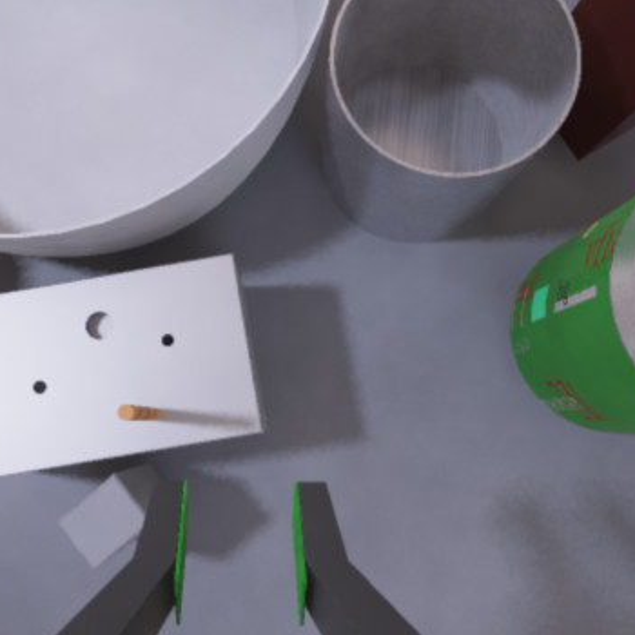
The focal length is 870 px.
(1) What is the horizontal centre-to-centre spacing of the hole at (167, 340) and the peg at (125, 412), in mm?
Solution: 23
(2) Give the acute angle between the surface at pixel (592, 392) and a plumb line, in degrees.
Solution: 0
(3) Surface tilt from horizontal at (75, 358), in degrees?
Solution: 0
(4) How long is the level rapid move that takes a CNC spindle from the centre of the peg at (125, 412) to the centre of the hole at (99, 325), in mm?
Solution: 33
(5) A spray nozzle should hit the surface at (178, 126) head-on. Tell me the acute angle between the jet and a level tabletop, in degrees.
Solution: 90
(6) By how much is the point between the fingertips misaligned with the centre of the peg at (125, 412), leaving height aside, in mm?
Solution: 35
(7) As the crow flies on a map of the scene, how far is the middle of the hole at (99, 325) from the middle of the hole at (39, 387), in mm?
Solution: 26
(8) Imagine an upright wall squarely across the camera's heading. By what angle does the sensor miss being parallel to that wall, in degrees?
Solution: 83
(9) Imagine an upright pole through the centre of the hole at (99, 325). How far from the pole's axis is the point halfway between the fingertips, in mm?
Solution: 66
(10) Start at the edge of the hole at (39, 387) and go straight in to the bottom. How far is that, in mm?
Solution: 8
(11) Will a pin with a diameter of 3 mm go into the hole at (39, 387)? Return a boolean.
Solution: true
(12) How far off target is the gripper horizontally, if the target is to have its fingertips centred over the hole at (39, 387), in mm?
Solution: 72
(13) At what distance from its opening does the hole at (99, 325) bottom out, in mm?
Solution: 6
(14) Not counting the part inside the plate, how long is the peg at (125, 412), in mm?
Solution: 52
